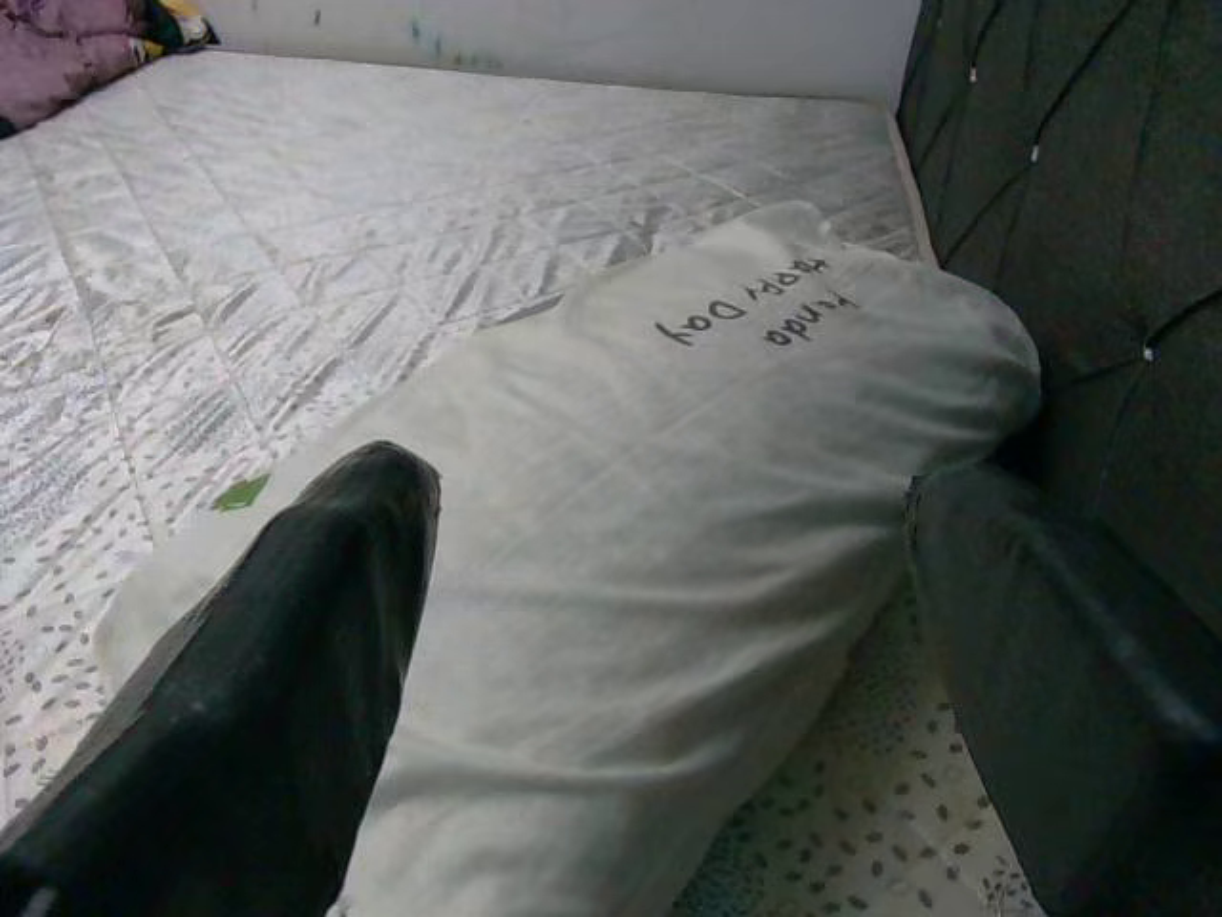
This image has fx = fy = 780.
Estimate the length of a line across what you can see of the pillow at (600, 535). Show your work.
True size ≈ 28.1 cm
Opposite edges: (432, 365), (798, 736)
Apparent size = √((798 − 432)² + (736 − 365)²) = 521 px
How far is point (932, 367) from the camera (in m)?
0.46
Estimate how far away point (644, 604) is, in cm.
32.5
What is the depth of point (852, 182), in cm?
97.2
